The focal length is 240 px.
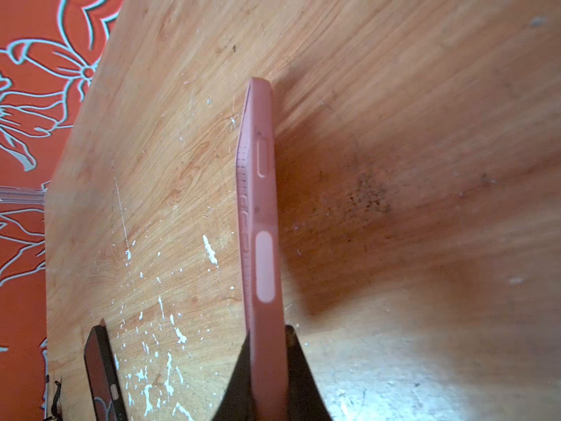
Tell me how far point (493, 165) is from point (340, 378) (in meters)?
0.119

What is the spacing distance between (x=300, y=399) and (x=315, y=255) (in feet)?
0.277

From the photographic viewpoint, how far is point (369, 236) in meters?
0.125

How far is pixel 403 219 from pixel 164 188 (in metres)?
0.237

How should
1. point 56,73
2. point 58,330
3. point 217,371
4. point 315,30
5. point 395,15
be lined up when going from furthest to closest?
point 58,330 > point 56,73 > point 217,371 > point 315,30 > point 395,15

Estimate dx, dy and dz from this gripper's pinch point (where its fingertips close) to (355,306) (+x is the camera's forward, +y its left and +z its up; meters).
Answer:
(0.032, -0.044, 0.001)

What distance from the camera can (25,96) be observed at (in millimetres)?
463

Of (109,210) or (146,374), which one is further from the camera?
(109,210)

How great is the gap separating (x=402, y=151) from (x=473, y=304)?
2.66 inches

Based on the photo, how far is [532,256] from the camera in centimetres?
9.1

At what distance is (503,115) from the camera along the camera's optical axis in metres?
0.096

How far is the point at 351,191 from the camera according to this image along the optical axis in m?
0.131

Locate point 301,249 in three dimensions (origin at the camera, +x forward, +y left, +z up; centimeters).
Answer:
(14.8, -1.3, -2.3)

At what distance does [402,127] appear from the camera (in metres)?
0.117

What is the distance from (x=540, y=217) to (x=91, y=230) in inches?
21.11

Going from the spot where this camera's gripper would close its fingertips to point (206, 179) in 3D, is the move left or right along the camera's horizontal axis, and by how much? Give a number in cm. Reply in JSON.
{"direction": "left", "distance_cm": 6.3}

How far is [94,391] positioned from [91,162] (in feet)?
1.147

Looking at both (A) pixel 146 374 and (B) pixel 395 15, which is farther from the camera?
(A) pixel 146 374

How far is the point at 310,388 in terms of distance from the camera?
0.065 m

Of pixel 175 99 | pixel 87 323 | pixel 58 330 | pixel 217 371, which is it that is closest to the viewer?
pixel 217 371

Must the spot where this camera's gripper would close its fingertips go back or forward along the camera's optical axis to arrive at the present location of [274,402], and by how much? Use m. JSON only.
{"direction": "back", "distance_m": 0.033}

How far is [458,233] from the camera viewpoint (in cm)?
10.3

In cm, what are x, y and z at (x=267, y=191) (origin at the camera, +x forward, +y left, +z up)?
(8.8, 0.5, 0.7)

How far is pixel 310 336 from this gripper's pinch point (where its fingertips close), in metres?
0.055

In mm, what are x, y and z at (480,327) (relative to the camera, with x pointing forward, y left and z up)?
(98, -79, -43)

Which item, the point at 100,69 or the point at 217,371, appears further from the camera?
the point at 100,69

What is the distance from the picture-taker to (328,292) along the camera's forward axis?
0.449 ft
